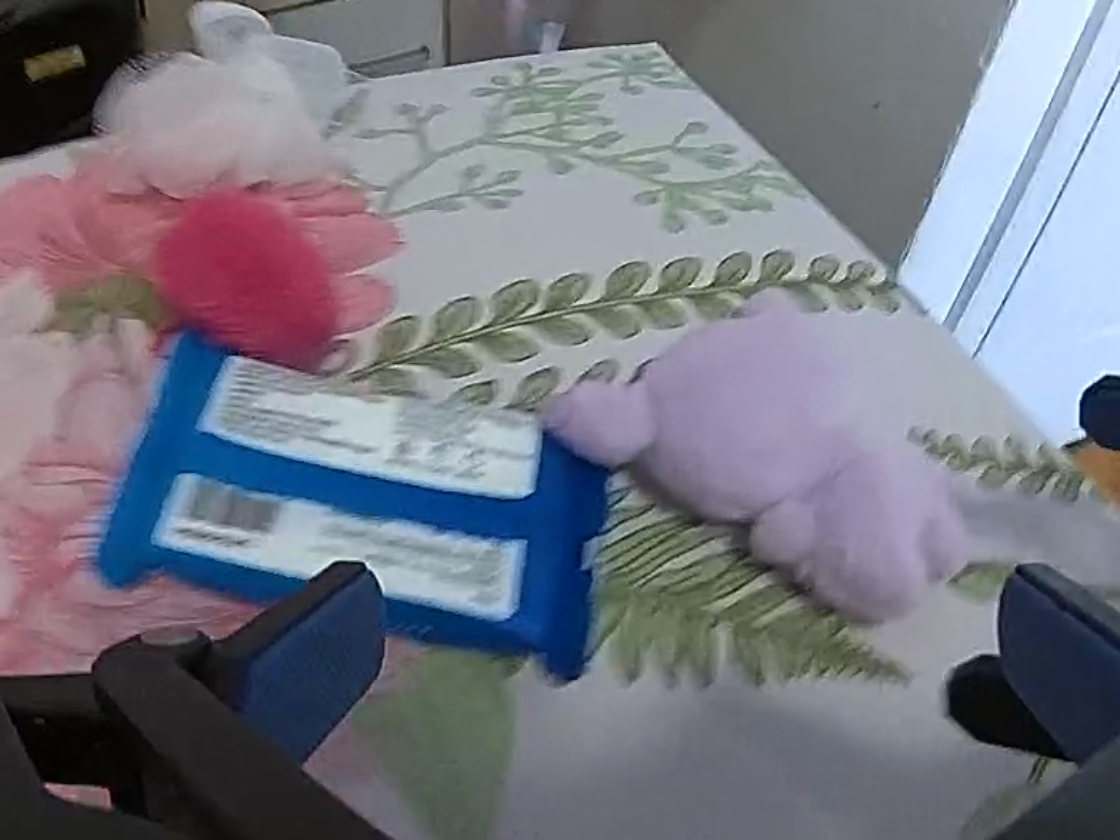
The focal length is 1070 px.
Input: Suppose the red pompom and the purple plush toy switched positions. On which side of the purple plush toy would the red pompom then be, left or right?
Output: right
Input: To shift a digital zoom from framing the red pompom to framing the purple plush toy, which horizontal direction must the view pan in the image, right or left?
Output: right
Input: With y measured downward from the top of the image, whose center has the higher y number, the purple plush toy or the red pompom?
Output: the purple plush toy
